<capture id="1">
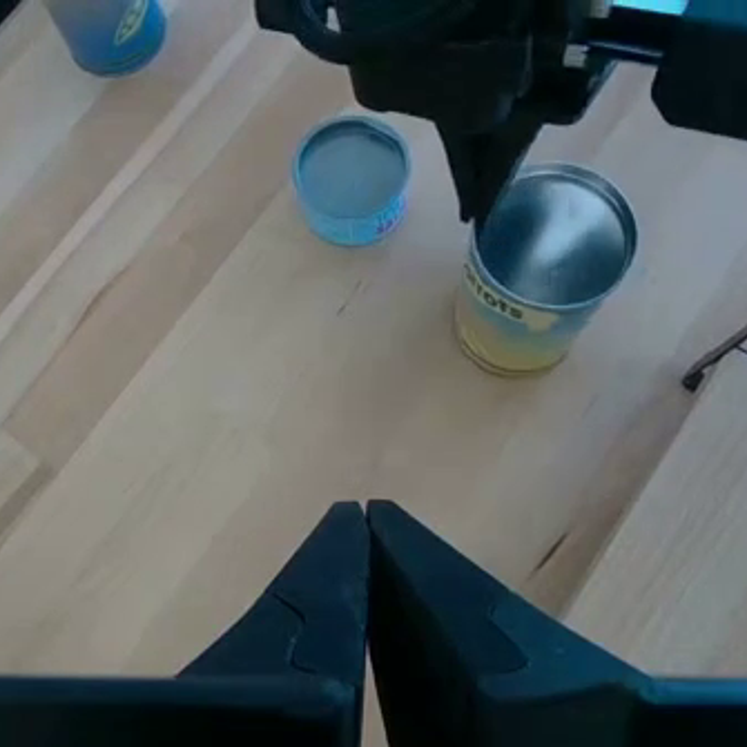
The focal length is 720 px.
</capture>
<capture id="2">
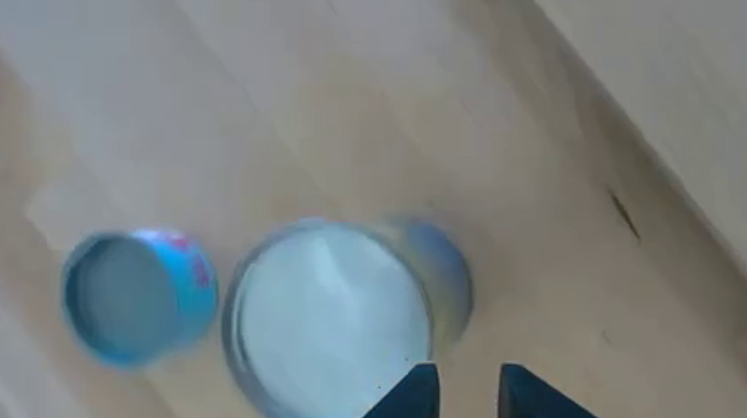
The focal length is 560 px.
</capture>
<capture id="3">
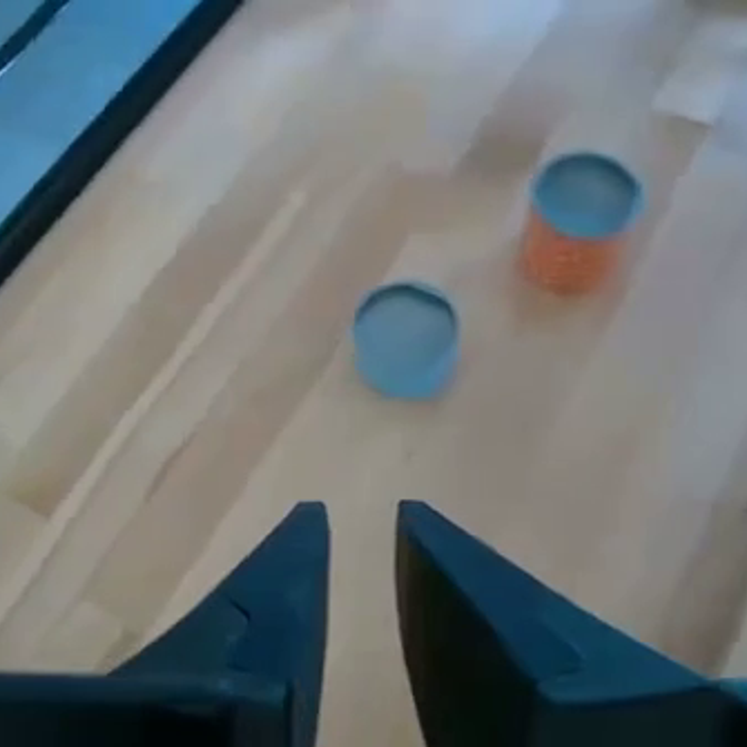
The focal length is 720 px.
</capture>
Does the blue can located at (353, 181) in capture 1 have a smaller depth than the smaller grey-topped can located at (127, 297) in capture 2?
No
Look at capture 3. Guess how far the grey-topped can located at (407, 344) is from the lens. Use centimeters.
43.8cm
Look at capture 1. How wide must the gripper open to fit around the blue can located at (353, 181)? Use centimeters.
6.4cm
